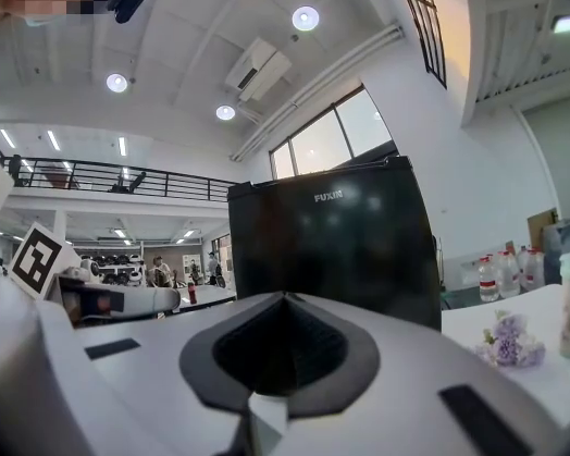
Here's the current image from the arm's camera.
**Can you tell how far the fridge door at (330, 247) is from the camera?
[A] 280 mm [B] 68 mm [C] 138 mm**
A

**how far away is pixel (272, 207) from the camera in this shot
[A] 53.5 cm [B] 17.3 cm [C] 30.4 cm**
C

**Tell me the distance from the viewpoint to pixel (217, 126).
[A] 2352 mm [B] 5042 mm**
B

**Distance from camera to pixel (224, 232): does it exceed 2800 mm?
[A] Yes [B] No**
A

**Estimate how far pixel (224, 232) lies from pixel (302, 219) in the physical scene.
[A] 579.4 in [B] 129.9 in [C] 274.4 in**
C

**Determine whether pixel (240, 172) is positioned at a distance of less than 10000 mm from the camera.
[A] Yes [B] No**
A

